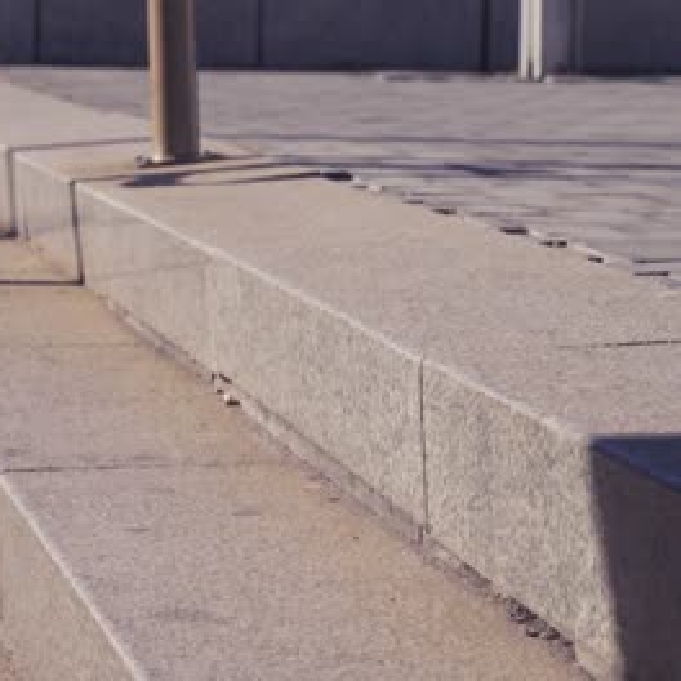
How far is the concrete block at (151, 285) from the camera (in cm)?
502.0
